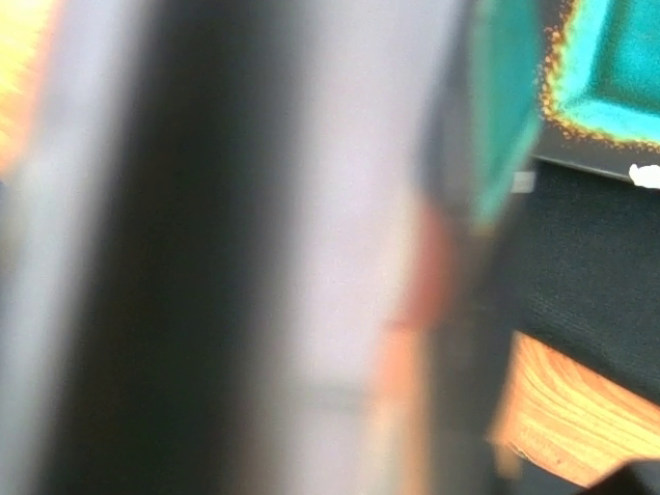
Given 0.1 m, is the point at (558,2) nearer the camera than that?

no

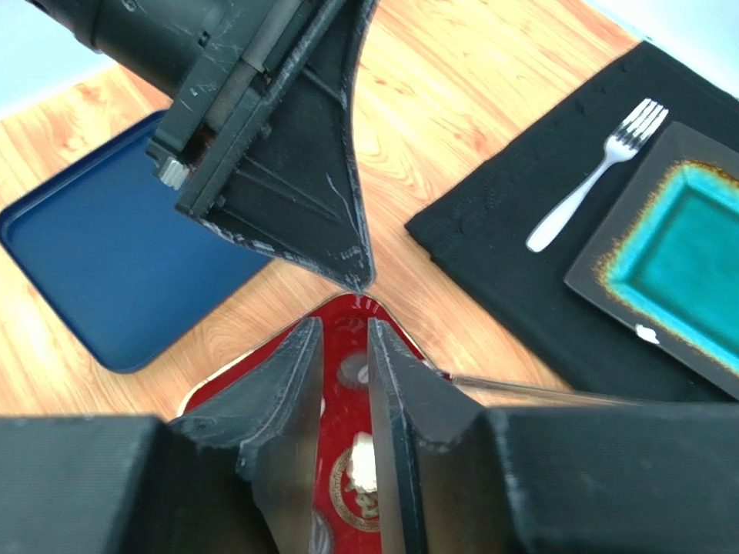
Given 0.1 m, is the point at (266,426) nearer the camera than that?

yes

